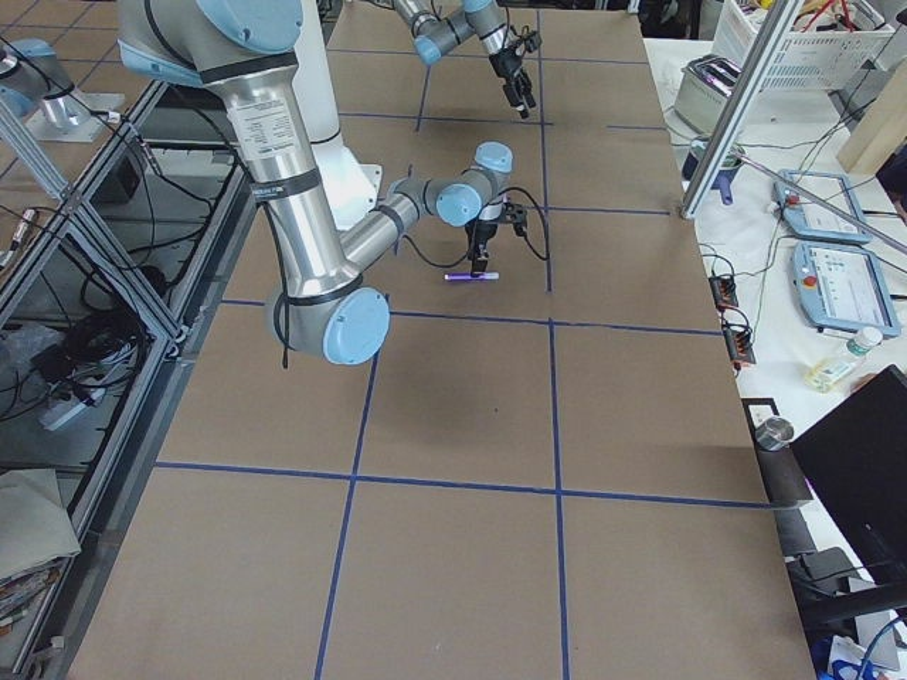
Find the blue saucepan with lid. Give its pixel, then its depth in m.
(736, 156), 1.630 m
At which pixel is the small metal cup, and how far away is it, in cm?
(775, 434), 108.9 cm
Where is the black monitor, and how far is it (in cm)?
(855, 452), 85.3 cm
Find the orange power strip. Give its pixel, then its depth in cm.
(724, 291), 137.9 cm
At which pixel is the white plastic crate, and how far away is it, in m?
(825, 44), 1.844 m
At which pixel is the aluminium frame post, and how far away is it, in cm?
(748, 97), 113.6 cm
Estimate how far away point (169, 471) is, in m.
1.031
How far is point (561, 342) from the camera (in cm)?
120.8
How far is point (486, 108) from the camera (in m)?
1.754
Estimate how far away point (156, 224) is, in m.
2.468
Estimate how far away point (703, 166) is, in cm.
132.3
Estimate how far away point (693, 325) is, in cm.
123.3
